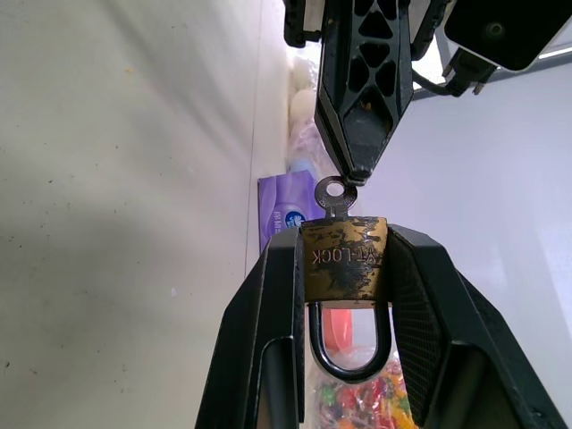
deeper of the surface at [341, 412] and the brass padlock seen at [345, 259] ... surface at [341, 412]
range to the surface at [100, 96] (millimetres) ... 168
the silvery key seen at [333, 195] distance to camera (millimetres) ... 107
closer one (the surface at [186, 124], the surface at [25, 136]) ... surface at [25, 136]
viewer distance to the surface at [114, 191] (millimetres) ... 168
viewer distance to the surface at [344, 374] (millimetres) ... 90
the surface at [265, 274] depth value (millimetres) ... 75
the silvery key seen at [333, 195] → the brass padlock seen at [345, 259] length (millimetres) ... 24
